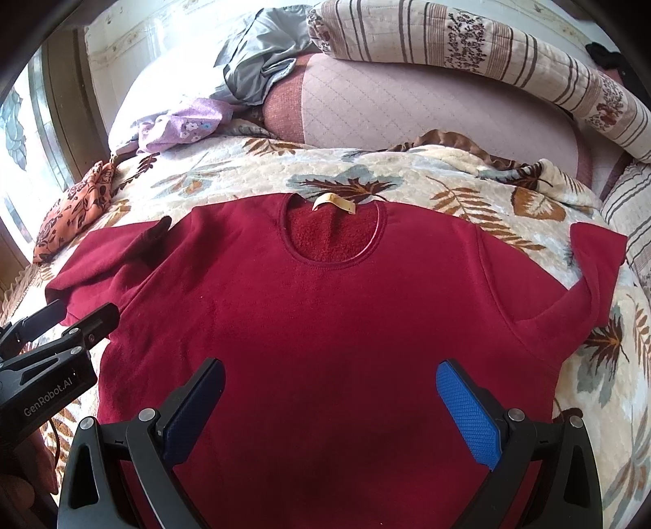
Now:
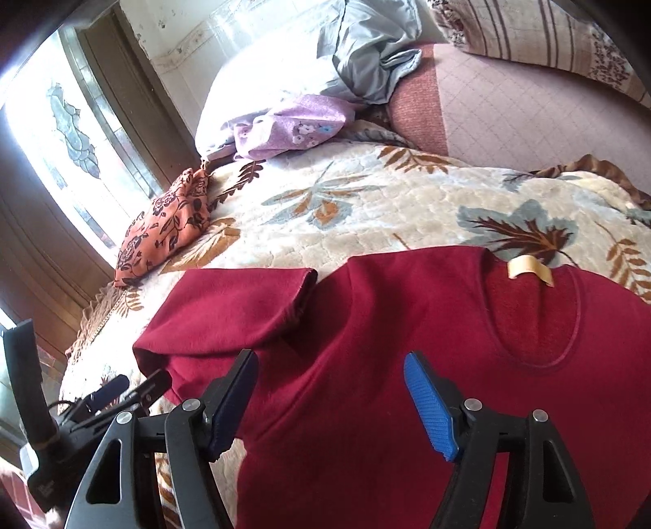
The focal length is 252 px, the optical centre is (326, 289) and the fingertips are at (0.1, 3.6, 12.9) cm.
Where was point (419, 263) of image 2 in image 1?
[240, 206]
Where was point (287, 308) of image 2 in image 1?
[143, 234]
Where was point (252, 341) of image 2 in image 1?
[119, 258]
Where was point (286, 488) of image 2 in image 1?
[129, 359]
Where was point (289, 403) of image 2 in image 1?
[135, 293]
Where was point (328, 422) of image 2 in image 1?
[158, 304]
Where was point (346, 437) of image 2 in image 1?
[169, 313]
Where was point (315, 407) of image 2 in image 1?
[151, 293]
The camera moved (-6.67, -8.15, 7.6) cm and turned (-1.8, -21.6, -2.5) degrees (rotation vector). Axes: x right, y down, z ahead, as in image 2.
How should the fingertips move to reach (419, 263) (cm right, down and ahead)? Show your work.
In image 1: (240, 206)
Lens distortion: too large to triangulate
Estimated depth ≈ 19.6 cm
Right of the camera ≈ 7.6 cm
Down from the camera ≈ -2.2 cm
Offset = (right, down, depth) - fingertips = (7.6, -2.2, 19.6) - (0.1, 3.6, 12.9) = (7.5, -5.8, 6.7) cm
Is that point where the fingertips would close? no
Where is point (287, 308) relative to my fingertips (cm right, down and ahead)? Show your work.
In image 1: (143, 234)
Lens distortion: too large to triangulate
Estimated depth ≈ 17.0 cm
Right of the camera = (x - centre x) * depth / focal length = (287 - 326) * 17.0 / 252 = -2.6 cm
Down from the camera = (y - centre y) * depth / focal length = (308 - 289) * 17.0 / 252 = 1.3 cm
Offset = (right, down, depth) - fingertips = (-2.6, 1.3, 17.0) - (0.1, 3.6, 12.9) = (-2.7, -2.3, 4.1) cm
Is that point where the fingertips would close? no
